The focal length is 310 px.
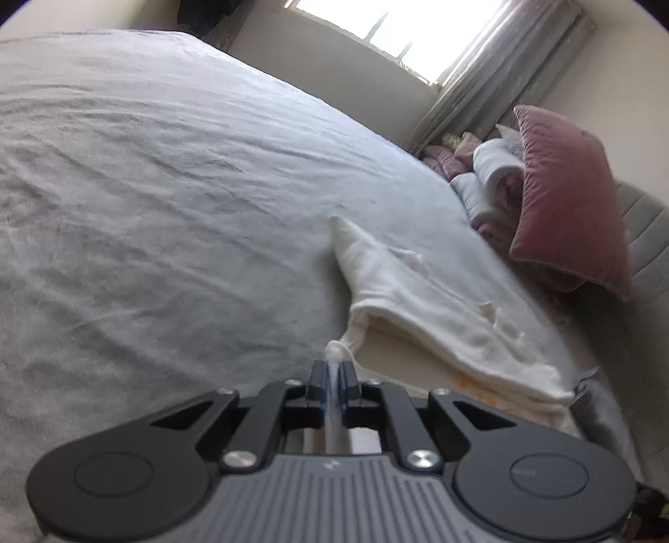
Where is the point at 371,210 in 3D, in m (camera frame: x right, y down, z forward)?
(0.053, -0.114, 0.412)

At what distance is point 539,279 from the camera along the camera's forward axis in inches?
32.25

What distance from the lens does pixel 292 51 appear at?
67.47 inches

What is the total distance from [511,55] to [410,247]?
2.238 m

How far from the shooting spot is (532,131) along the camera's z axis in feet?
2.392

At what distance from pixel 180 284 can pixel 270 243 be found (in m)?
0.088

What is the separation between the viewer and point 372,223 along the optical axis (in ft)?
1.248

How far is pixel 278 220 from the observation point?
0.847 feet

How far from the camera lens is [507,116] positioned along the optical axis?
1.714 meters

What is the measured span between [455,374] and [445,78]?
94.44 inches

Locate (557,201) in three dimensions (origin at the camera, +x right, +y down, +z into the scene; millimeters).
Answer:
(573, -236, 616)

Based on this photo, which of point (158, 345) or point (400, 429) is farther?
point (158, 345)

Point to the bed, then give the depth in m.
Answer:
(167,188), 0.206 m

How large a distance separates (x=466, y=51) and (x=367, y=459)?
8.499 feet

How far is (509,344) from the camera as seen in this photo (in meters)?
0.336

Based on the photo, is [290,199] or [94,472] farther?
[290,199]

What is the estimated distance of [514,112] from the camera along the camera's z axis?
83.9 cm

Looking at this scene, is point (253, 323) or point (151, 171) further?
point (151, 171)
